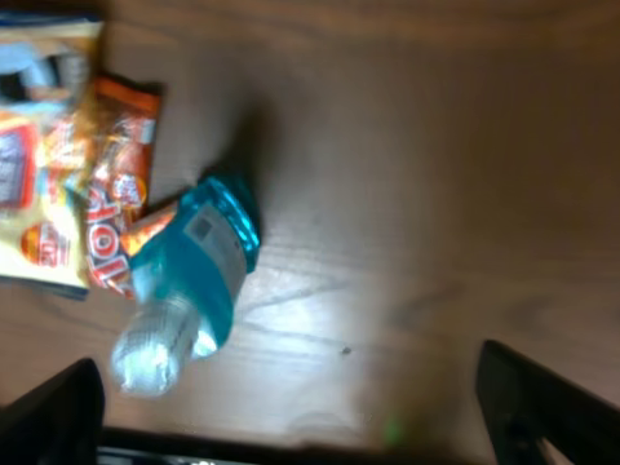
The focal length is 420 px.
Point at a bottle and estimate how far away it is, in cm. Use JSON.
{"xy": [193, 264], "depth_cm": 22.8}
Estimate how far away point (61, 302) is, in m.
0.392
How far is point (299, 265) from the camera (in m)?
0.348
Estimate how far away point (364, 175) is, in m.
0.312
